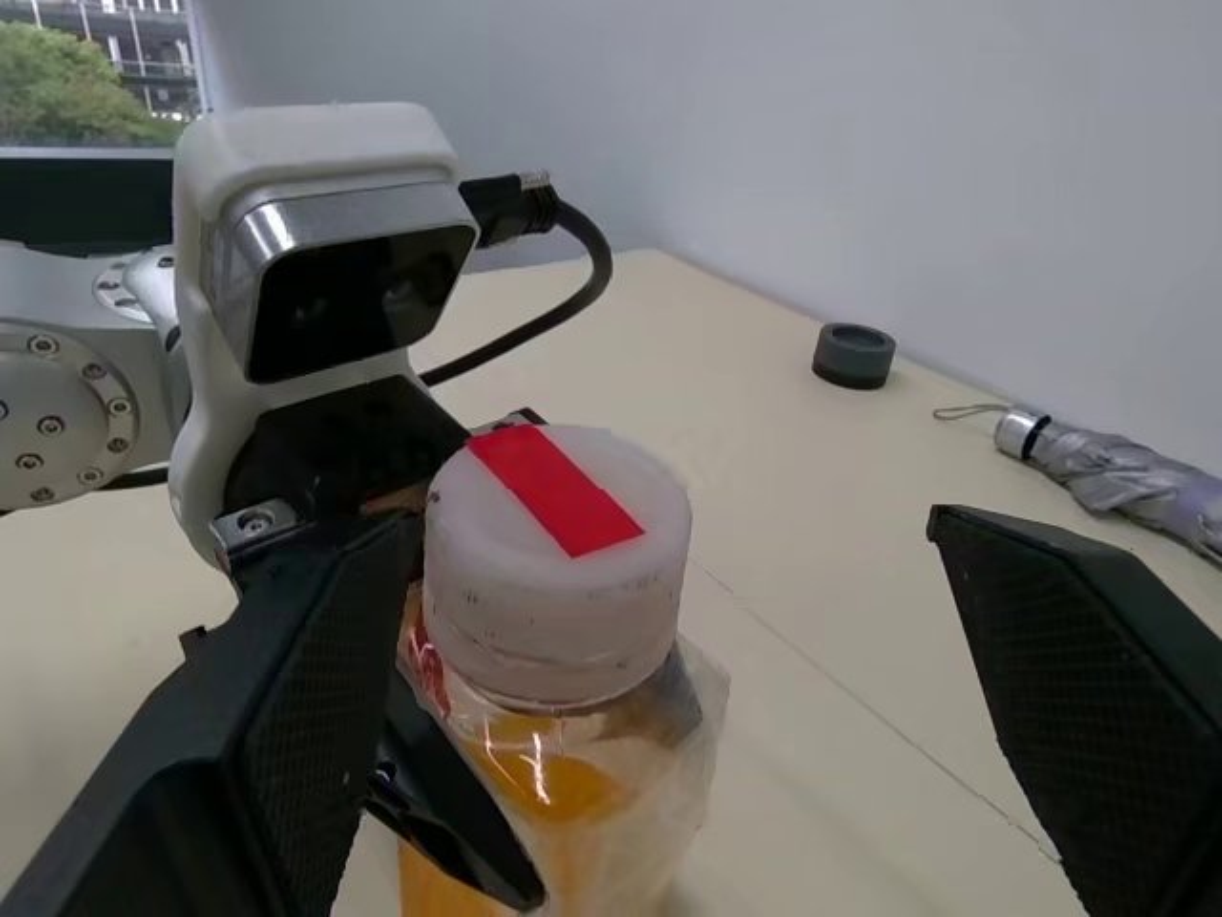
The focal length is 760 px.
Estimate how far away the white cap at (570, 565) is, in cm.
11.6
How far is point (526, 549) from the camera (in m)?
0.108
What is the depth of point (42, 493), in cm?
20.0
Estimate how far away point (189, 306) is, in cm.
14.5
